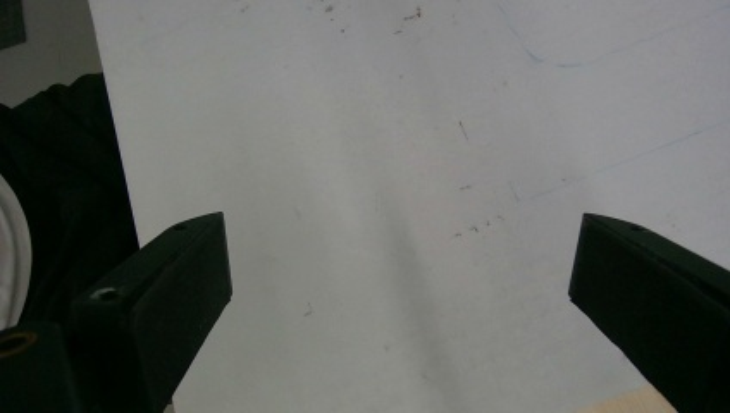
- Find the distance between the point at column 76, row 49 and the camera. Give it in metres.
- Looks like 1.132 metres.
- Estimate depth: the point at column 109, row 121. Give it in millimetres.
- It's about 394 millimetres away.
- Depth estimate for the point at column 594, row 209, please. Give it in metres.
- About 0.231 metres from the camera.
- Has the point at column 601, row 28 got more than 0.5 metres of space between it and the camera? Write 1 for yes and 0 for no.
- 0
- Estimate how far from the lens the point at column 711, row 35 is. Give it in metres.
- 0.248 metres.
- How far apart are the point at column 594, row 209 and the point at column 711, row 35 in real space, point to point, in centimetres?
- The distance is about 14.6 centimetres.
